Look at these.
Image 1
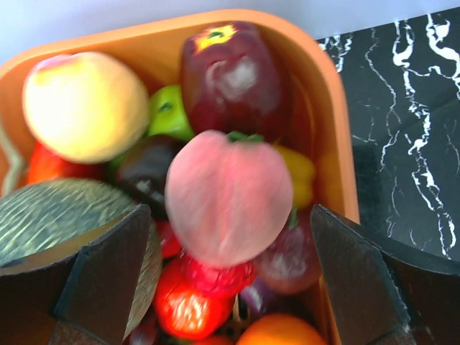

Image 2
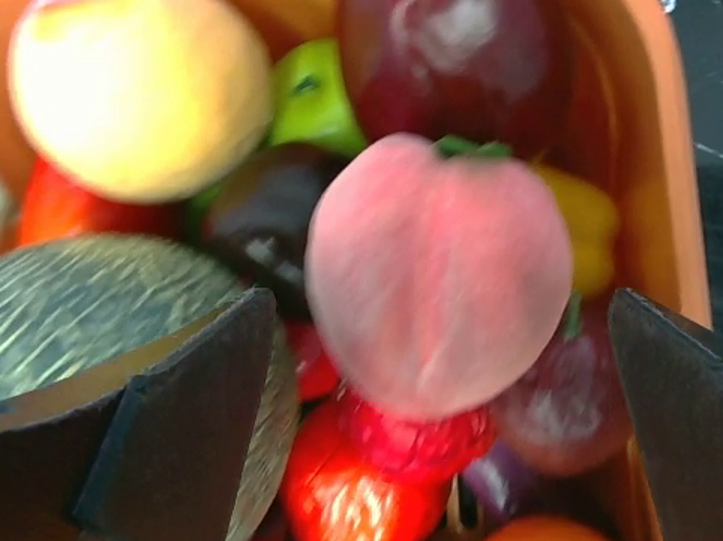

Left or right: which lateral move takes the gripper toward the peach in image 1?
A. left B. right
A

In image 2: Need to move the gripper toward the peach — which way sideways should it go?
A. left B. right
A

